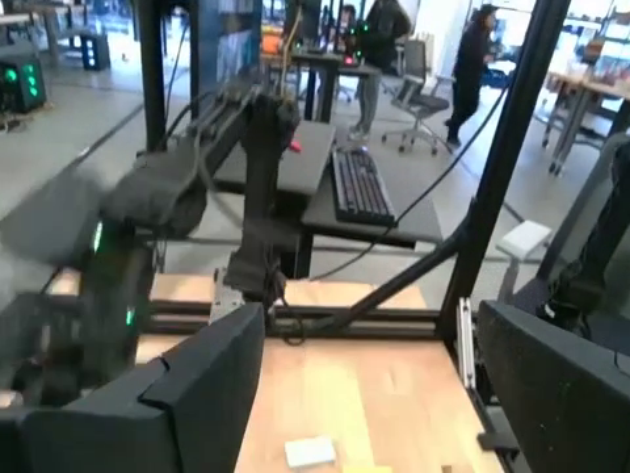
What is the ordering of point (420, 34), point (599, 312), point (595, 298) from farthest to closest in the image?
point (420, 34) > point (599, 312) > point (595, 298)

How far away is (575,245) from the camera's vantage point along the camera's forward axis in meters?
1.440

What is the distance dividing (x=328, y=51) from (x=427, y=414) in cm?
340.3

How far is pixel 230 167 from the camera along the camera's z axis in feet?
3.586

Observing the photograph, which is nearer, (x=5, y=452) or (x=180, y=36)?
(x=5, y=452)

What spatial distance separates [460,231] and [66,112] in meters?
4.788

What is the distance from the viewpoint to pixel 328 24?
3559 mm

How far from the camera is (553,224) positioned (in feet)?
10.717

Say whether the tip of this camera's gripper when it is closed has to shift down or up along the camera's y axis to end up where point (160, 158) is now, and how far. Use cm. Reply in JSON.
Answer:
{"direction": "up", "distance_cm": 9.5}

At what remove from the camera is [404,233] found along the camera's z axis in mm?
1033

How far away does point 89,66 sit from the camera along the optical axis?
523.7cm

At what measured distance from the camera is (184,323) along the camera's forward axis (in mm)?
753

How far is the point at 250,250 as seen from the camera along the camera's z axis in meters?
0.696

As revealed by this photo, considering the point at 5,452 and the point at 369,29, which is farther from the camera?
the point at 369,29

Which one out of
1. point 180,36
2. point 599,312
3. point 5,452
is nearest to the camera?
point 5,452

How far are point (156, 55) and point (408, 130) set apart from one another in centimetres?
383.8

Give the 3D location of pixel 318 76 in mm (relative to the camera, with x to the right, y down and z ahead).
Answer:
(28, -1299, 3474)

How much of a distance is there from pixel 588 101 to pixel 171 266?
4.160 metres

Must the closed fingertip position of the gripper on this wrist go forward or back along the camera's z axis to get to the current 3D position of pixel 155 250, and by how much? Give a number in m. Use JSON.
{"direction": "forward", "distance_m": 0.270}

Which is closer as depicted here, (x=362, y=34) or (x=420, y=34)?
(x=362, y=34)

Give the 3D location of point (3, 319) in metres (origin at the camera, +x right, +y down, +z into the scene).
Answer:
(-0.209, 0.056, 0.289)

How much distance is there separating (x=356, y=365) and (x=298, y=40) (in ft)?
10.418

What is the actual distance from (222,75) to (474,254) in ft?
2.401

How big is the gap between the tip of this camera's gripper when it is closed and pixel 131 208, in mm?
295

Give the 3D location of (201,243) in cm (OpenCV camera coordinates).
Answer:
(-68.1, 4.4, 258.1)

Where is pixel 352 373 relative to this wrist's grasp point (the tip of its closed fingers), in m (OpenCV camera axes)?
(0.050, 0.212, 0.604)

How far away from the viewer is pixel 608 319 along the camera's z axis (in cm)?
140.4
